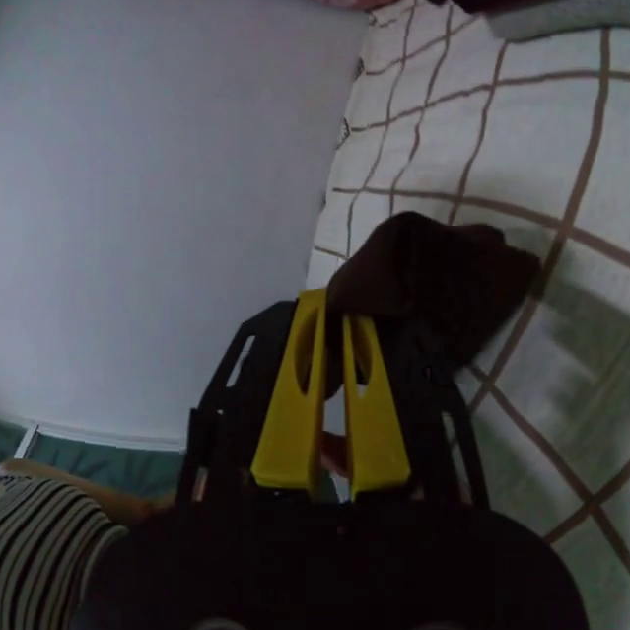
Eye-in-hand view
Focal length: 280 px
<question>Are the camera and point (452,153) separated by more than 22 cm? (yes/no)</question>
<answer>yes</answer>
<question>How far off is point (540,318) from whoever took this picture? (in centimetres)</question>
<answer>Somewhere near 32.1 cm.</answer>
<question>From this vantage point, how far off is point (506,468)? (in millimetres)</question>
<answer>About 324 mm from the camera.</answer>
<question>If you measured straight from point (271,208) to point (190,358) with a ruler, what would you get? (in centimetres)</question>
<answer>Around 87.8 cm, point to point.</answer>
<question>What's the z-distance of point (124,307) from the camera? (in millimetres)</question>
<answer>1217 mm from the camera.</answer>
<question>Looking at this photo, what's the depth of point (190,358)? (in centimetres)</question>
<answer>Its depth is about 141.2 cm.</answer>
